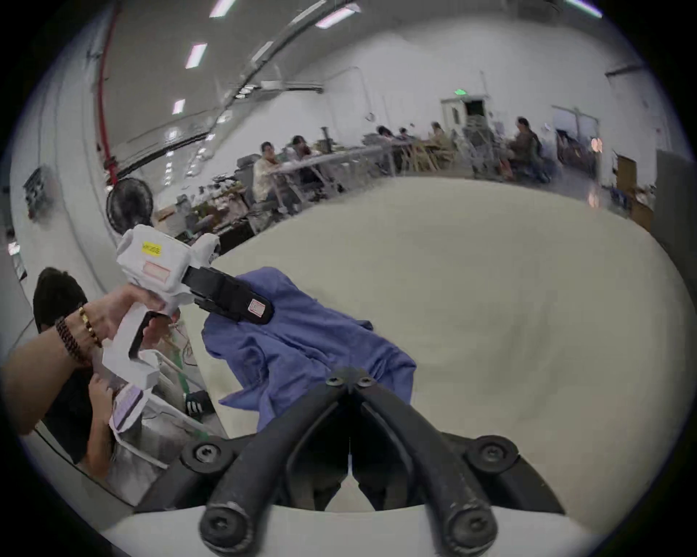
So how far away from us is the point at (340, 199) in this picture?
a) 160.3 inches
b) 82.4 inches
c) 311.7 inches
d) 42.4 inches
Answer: d) 42.4 inches
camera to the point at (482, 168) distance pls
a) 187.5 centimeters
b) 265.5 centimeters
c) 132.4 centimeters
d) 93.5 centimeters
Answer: b) 265.5 centimeters
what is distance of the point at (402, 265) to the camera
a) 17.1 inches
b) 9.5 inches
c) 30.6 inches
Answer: a) 17.1 inches
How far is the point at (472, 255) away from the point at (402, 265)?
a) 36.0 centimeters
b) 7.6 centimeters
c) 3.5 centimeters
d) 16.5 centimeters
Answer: d) 16.5 centimeters
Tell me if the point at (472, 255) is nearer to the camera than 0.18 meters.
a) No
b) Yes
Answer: a) No
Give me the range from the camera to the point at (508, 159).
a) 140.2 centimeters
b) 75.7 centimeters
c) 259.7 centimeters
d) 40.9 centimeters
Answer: c) 259.7 centimeters
